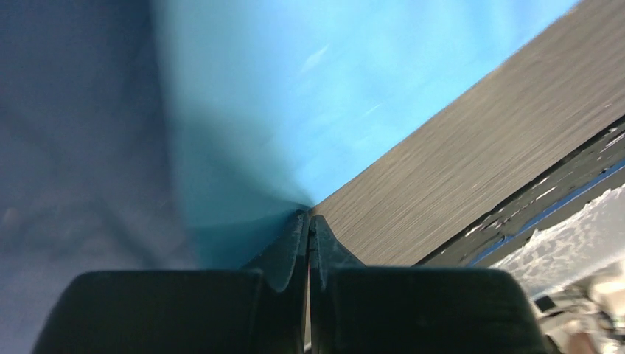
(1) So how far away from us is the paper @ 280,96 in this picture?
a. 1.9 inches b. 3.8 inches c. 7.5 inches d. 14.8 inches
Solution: b.
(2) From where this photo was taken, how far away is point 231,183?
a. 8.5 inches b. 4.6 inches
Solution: b.
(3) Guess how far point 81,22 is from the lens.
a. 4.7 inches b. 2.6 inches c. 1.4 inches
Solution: b.
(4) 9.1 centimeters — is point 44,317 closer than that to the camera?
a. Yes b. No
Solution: b.
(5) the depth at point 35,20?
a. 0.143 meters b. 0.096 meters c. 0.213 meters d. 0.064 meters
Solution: d.
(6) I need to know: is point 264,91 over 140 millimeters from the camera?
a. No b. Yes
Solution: a.
